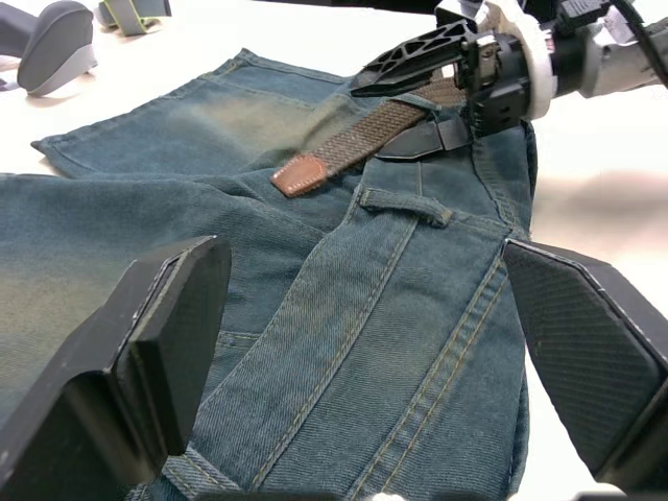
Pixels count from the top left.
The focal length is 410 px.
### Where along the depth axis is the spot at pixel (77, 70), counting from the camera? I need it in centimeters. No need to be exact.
approximately 46 centimeters

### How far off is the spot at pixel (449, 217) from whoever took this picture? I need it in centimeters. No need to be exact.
approximately 26 centimeters

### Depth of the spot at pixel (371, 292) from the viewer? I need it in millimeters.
approximately 226 millimeters

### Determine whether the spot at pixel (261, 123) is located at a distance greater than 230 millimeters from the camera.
yes

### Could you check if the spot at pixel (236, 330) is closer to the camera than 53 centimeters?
yes

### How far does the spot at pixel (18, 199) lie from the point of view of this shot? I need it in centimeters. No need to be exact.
approximately 31 centimeters

